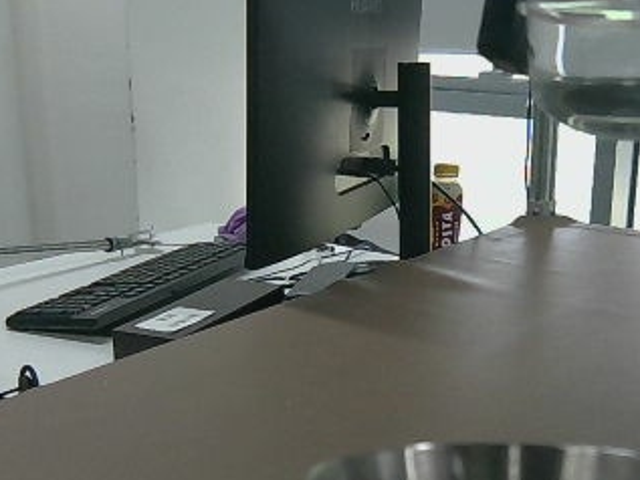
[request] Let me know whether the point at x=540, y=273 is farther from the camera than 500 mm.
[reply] yes
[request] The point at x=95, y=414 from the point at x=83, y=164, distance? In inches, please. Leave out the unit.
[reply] 75.3
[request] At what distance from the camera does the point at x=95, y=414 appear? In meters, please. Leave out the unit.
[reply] 0.699
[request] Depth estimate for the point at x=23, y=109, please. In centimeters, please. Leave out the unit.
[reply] 258.8
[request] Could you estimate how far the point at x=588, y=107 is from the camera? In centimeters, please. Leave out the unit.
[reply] 18.4
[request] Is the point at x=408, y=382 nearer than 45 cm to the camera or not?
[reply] no
